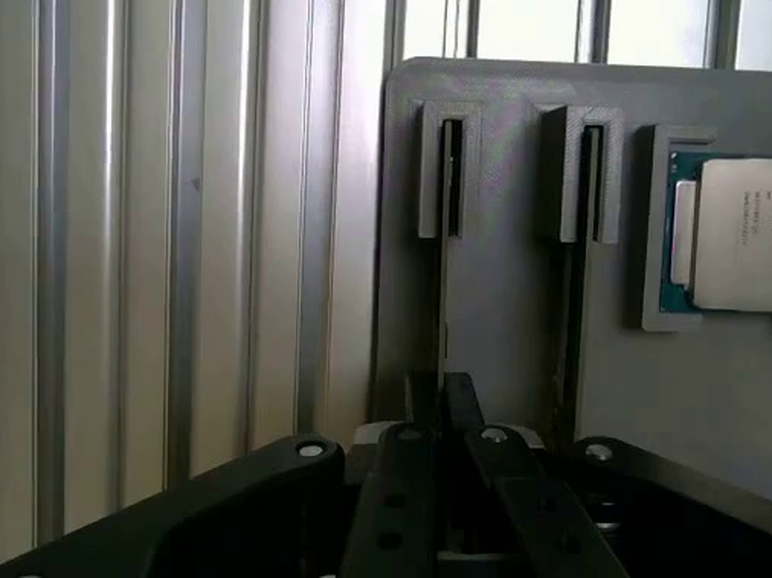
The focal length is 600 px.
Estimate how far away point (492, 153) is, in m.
0.173
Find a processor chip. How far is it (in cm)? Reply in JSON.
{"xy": [765, 208], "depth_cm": 16.2}
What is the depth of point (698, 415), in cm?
18.0
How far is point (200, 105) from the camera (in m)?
0.180
